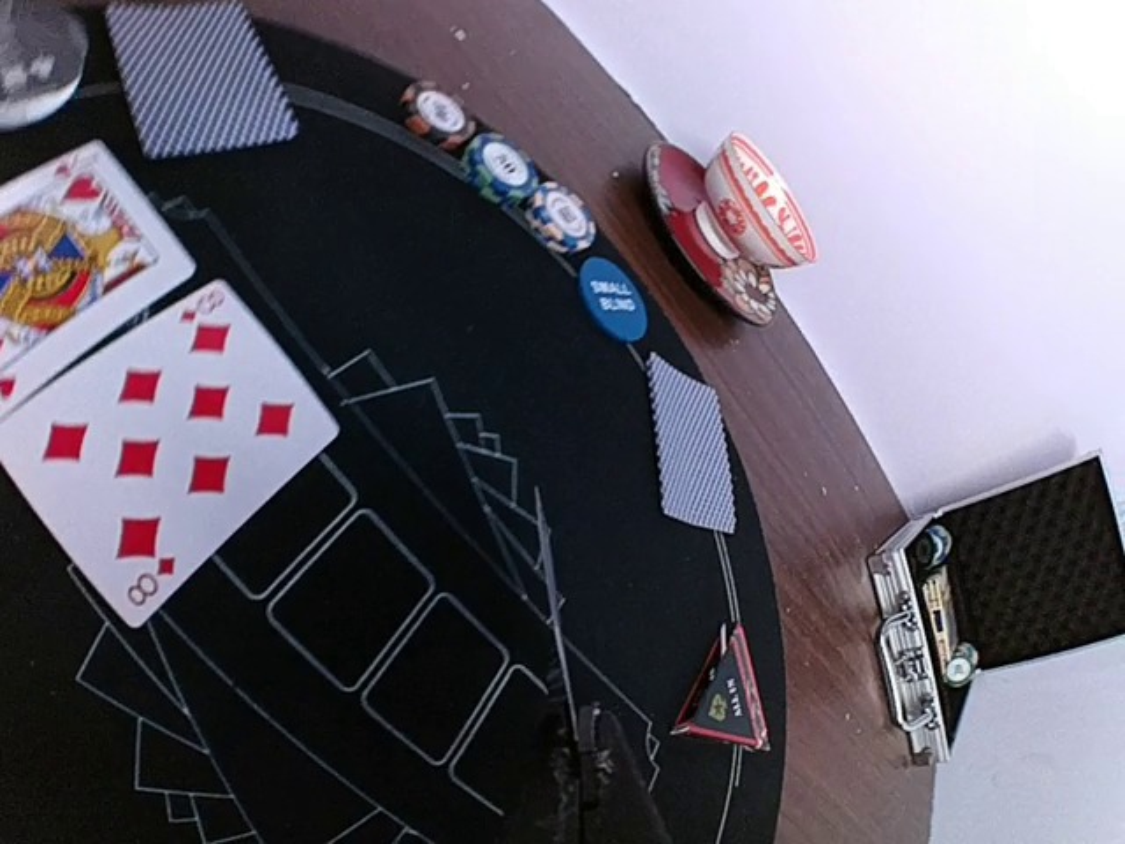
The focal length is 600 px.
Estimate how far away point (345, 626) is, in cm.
15.0
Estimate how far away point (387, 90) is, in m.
0.24
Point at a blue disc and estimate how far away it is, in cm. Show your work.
Position in the image: (610, 298)
Endpoints: (587, 261), (639, 339)
Size in pixels = √((639 - 587)² + (339 - 261)²) = 94 px
Physical size ≈ 4.8 cm
Distance = focal length · physical size / size in pixels = 600 · 4.8 / 94 = 30.6 cm
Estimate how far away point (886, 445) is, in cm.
58.9
